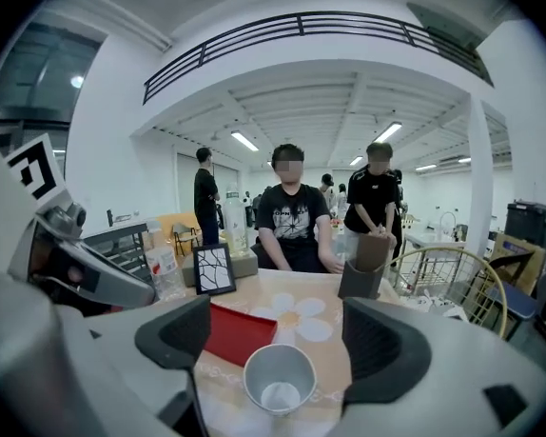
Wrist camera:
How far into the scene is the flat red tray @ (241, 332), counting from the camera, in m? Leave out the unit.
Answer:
0.225
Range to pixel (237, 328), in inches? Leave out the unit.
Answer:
9.2
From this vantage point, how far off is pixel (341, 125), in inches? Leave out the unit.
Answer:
105.3
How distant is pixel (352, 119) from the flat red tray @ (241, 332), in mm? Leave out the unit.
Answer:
3608
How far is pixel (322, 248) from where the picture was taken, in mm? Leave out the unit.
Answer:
696
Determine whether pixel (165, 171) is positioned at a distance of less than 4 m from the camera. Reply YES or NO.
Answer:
YES
